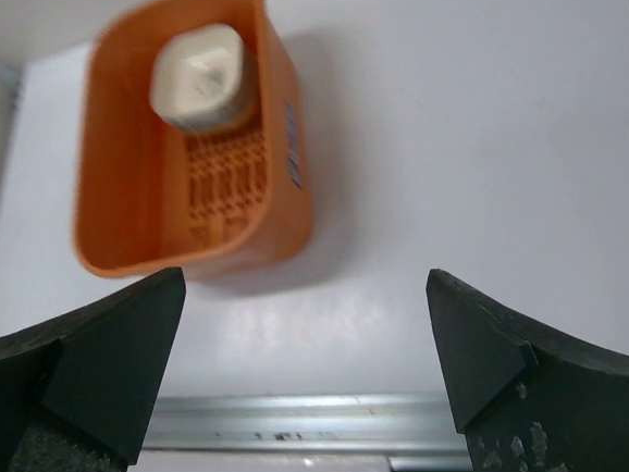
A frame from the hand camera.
Depth reading at the surface at [432, 450]?
=> That's 47.2 cm.
Which of the surface at [419, 171] and the surface at [29, 129] is at the front, depth-wise?
=> The surface at [419, 171] is closer to the camera.
What's the z-distance of the surface at [152, 446] from the camera?
=> That's 60.0 cm.
what is distance of the surface at [4, 286] to the camera
=> Somewhere near 78.3 cm.
Let me know the depth of the surface at [266, 236].
=> 46.1 cm from the camera.
Is it more than 18 cm from the camera to the surface at [59, 335]?
=> no
